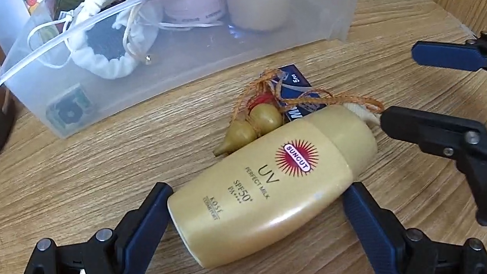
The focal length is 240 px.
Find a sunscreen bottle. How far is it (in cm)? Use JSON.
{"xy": [275, 185], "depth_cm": 9.5}
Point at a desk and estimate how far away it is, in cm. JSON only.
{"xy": [103, 165], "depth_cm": 12.6}
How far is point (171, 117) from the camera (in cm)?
14.7
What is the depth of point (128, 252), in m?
0.063
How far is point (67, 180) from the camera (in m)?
0.117
